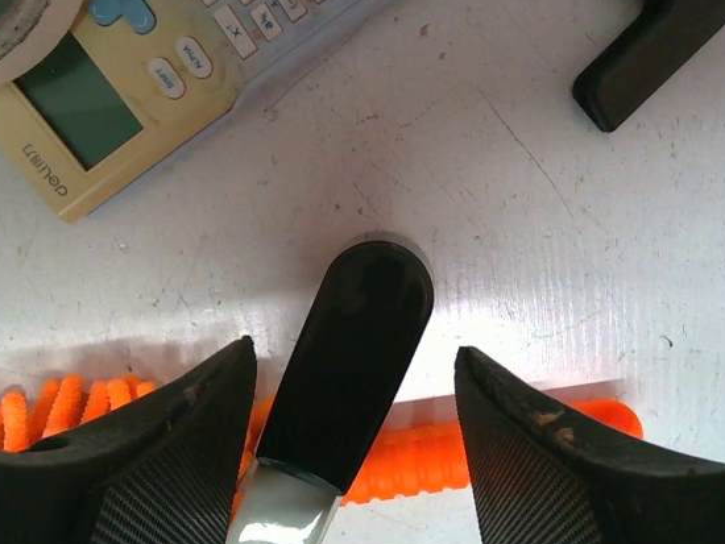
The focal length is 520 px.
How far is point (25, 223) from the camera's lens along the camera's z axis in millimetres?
175

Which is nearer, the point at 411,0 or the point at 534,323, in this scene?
the point at 411,0

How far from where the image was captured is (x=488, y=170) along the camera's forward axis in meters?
0.179

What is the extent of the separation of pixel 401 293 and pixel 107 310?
0.384ft

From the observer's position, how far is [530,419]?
0.092m

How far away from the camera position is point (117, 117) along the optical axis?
6.11 inches

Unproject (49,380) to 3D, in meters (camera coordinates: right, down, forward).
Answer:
(-0.116, 0.040, 0.190)

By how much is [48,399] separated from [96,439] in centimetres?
12.8

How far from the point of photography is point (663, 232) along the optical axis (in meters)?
0.188

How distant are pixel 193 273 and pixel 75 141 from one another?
0.178ft

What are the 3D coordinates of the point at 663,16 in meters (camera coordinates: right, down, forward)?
(0.090, -0.077, 0.159)

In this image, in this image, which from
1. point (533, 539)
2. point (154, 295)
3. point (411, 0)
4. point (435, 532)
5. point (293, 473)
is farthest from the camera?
point (435, 532)

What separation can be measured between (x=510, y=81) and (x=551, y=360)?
0.336 feet

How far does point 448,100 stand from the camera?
0.172 meters

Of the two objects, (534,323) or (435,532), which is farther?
(435,532)

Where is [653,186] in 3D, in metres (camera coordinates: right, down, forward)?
(0.102, -0.030, 0.183)

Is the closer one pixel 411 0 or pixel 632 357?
pixel 411 0

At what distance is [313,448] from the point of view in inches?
5.19

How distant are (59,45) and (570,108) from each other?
157mm

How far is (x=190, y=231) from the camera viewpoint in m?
0.179

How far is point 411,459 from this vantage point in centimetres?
18.6

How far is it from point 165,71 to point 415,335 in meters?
0.103

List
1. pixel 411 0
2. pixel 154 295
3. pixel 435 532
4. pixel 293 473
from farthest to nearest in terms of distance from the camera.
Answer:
pixel 435 532 > pixel 154 295 > pixel 411 0 > pixel 293 473
